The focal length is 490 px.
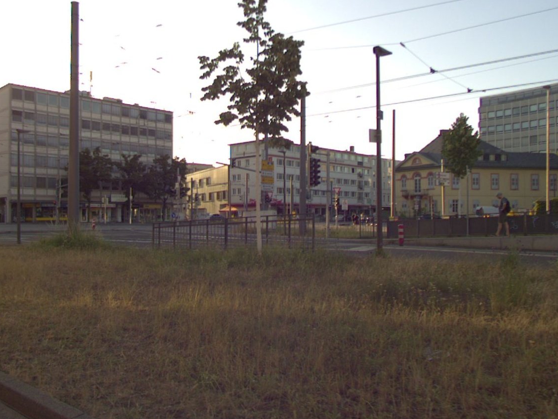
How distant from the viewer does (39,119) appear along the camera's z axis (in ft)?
230

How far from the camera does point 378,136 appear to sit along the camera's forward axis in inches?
444

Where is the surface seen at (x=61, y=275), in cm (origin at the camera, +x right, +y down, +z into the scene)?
(-478, 142, 1047)

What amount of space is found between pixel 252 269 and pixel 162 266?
7.74ft

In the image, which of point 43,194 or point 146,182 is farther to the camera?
point 146,182

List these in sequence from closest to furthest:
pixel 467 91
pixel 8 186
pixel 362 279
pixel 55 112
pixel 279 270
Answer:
pixel 362 279 < pixel 279 270 < pixel 467 91 < pixel 8 186 < pixel 55 112

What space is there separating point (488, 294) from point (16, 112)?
74.4m

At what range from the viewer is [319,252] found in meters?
11.6

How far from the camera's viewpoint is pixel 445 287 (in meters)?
7.76

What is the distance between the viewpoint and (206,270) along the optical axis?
9.87m

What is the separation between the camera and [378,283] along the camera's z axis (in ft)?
27.1

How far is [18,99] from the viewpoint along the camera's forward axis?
240 ft

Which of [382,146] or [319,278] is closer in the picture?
[319,278]

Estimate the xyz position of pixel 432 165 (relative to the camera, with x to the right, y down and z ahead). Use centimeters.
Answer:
(2427, -699, 8203)

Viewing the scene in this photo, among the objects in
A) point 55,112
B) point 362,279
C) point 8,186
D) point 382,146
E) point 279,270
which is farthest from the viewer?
point 55,112

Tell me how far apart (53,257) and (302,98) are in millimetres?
8803

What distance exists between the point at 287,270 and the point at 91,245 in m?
9.03

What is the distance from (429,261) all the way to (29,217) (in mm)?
74411

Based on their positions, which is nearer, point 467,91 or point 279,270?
point 279,270

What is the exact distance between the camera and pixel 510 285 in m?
7.91

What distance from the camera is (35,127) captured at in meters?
69.9

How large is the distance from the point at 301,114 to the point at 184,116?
1090 centimetres

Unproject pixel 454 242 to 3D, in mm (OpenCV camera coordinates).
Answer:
(6518, 1174, 19434)
